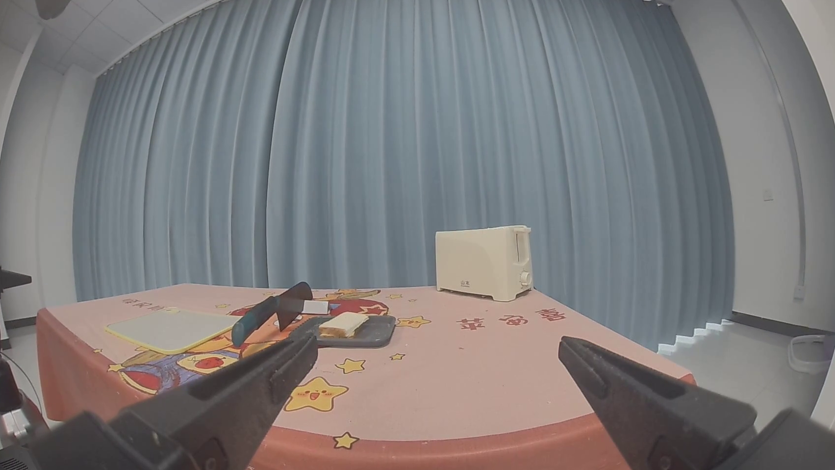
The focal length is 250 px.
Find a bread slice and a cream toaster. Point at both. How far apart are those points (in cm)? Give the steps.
Bread slice: at (343, 325), depth ~ 34.8 cm
Cream toaster: at (491, 260), depth ~ 54.1 cm
Difference across the image ~ 26.1 cm
Depth difference = 54.1 - 34.8 = 19.3 cm
Distance = sqrt(difference across the image**2 + depth difference**2) = sqrt(26.1**2 + 19.3**2) = 32.5 cm
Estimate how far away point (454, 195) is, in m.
1.241
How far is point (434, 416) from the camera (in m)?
0.184
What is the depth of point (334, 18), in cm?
129.0
